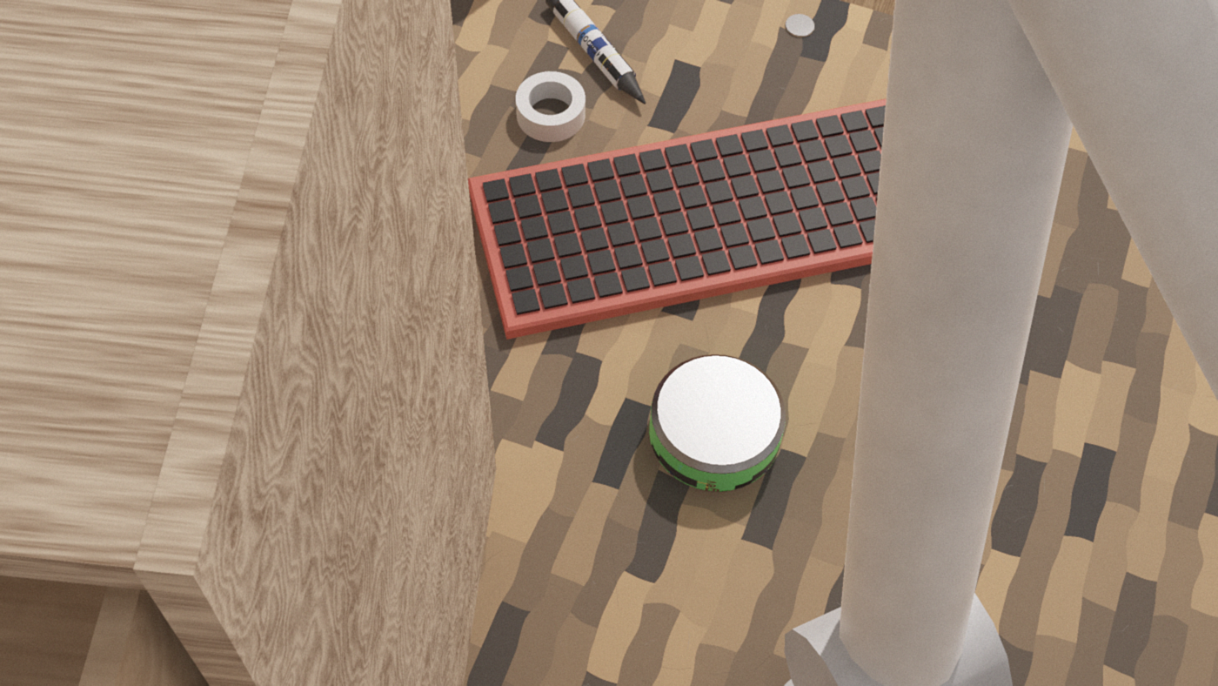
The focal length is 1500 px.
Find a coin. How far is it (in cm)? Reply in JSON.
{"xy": [799, 25], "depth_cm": 115.1}
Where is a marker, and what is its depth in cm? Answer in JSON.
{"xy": [597, 46], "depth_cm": 111.6}
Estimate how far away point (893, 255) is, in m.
0.494
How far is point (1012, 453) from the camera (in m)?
0.968
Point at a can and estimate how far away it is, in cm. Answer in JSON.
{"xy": [716, 422], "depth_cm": 93.6}
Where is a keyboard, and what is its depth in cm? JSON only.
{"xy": [680, 218], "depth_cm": 103.8}
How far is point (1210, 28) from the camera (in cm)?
36.6
